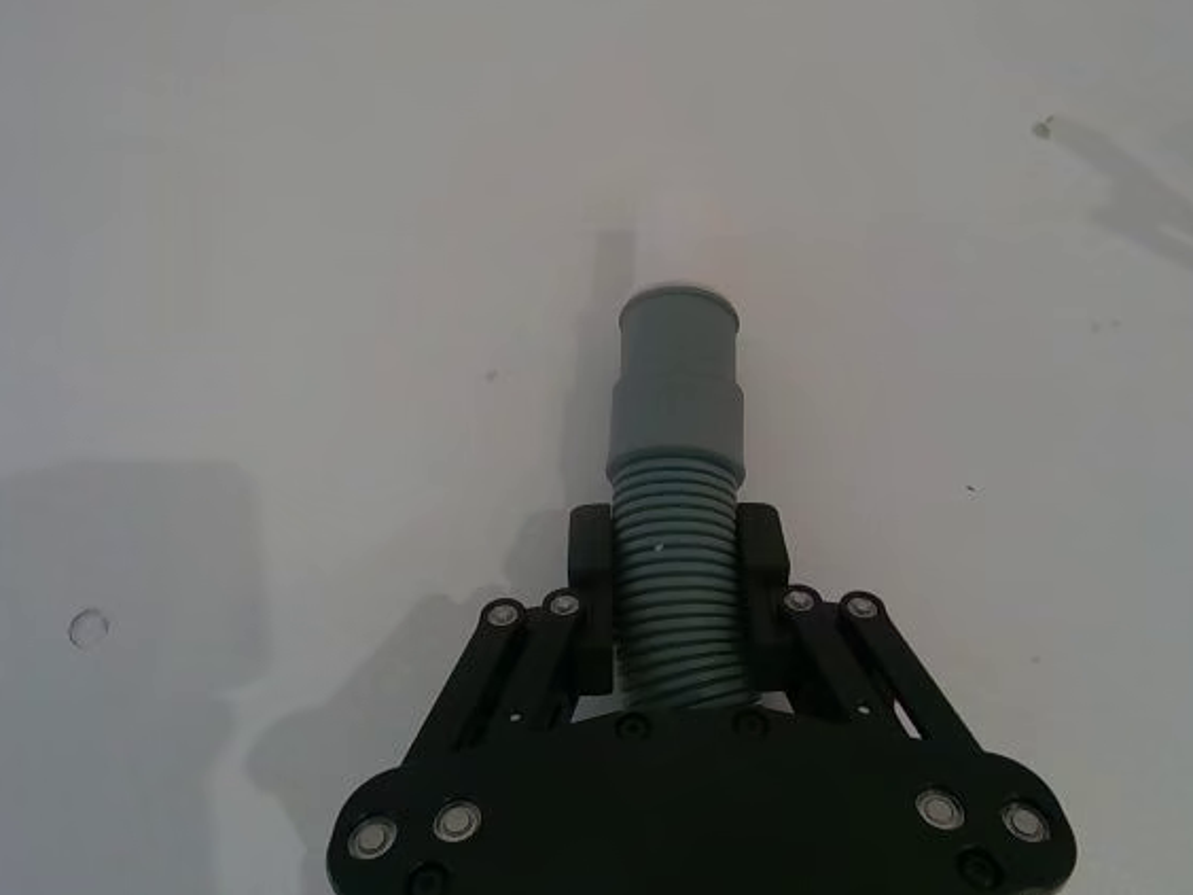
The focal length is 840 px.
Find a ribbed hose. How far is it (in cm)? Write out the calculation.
Position in the image: (679, 613)
Endpoints: (614, 499), (737, 494)
Size in pixels = sqrt((737 - 614)^2 + (499 - 494)^2) = 123 px
Physical size: about 2.3 cm
Depth = focal length * physical size / size in pixels = 840 * 2.3 / 123 = 15.7 cm
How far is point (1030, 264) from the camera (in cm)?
18.9
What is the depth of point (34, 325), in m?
0.155
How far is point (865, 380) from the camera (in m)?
0.170
